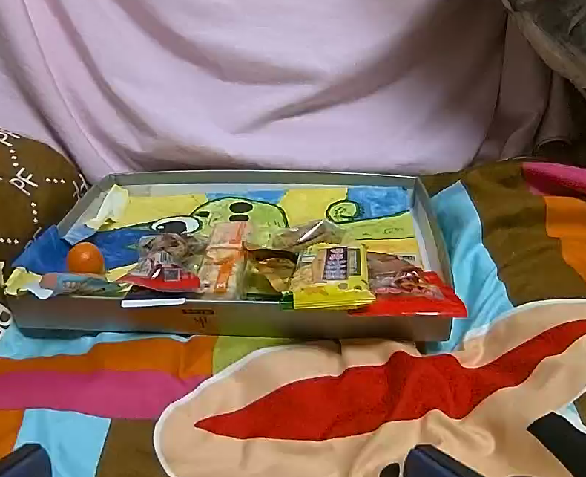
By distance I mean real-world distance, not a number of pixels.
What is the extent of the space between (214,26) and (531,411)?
0.542 metres

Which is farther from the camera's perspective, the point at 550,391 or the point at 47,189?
the point at 47,189

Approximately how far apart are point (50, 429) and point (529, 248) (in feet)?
1.293

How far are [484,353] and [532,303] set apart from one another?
0.172 ft

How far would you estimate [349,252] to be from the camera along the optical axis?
0.414 metres

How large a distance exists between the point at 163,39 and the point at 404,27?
292 mm

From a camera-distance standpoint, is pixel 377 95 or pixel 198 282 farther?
pixel 377 95

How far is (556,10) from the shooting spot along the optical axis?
46.7 cm

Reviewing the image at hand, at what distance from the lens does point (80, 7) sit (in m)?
0.615

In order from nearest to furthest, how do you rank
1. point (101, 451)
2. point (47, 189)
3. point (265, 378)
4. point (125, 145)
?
point (101, 451) → point (265, 378) → point (47, 189) → point (125, 145)

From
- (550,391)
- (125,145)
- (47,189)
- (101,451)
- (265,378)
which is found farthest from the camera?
(125,145)

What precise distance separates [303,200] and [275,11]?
24.2 cm

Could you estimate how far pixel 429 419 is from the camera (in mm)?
318

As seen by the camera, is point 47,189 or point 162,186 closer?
point 47,189

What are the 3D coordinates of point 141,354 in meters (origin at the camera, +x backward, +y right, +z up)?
(-0.387, -0.111, -0.084)

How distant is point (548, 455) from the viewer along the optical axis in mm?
253

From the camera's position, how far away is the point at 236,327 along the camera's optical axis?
0.397 meters

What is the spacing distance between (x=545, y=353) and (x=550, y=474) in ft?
0.322

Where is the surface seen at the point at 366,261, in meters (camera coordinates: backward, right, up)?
(-0.426, 0.057, -0.017)

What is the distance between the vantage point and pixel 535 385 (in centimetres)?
30.4

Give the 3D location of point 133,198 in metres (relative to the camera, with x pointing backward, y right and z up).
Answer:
(-0.623, -0.184, 0.049)

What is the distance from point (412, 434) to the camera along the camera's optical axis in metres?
0.316

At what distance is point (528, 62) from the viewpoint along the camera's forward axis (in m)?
0.642
